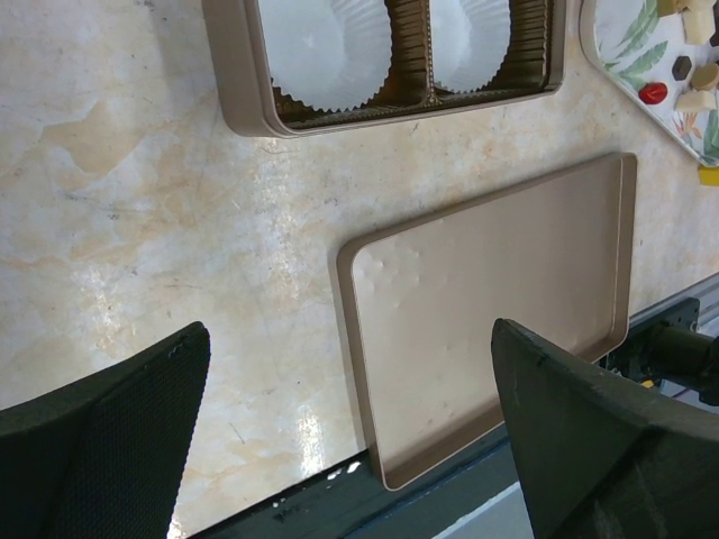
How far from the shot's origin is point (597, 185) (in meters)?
0.447

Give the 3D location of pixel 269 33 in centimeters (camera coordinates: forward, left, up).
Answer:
(24.8, 4.7, 12.2)

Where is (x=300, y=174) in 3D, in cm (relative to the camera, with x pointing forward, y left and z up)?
(28.4, 3.5, 5.6)

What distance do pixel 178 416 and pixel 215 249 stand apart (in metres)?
0.159

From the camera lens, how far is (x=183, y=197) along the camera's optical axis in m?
0.251

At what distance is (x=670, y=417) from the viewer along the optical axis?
0.076 metres

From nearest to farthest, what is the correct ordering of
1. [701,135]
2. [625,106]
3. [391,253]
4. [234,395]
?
[234,395] < [391,253] < [625,106] < [701,135]

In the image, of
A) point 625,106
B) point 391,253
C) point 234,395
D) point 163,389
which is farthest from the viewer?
point 625,106

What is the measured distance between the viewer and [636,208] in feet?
1.631

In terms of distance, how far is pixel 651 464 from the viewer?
0.233 feet

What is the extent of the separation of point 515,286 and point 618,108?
191 millimetres

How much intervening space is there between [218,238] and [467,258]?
196 millimetres

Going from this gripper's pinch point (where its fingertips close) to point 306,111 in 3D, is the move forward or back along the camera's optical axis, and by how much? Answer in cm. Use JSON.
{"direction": "forward", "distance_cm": 9.3}

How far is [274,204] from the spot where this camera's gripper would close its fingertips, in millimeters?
150

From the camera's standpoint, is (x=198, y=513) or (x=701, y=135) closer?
(x=198, y=513)

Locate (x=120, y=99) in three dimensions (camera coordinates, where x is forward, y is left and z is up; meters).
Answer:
(0.224, 0.112, 0.080)

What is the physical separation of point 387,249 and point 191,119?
0.149 meters

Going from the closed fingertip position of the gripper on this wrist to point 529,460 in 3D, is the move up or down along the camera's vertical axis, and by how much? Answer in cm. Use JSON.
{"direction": "down", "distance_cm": 2.7}

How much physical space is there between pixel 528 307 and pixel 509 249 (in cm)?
6.6

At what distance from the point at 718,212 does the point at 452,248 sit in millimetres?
450

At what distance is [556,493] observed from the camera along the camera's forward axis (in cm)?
10.3

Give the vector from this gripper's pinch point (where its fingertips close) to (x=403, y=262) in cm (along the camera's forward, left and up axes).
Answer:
(19.3, -3.4, 2.4)

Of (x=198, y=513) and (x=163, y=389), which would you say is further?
(x=198, y=513)

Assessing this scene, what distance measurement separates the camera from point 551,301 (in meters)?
0.452

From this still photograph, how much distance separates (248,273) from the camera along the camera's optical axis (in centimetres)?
28.2

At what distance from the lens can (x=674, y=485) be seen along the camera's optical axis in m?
0.066
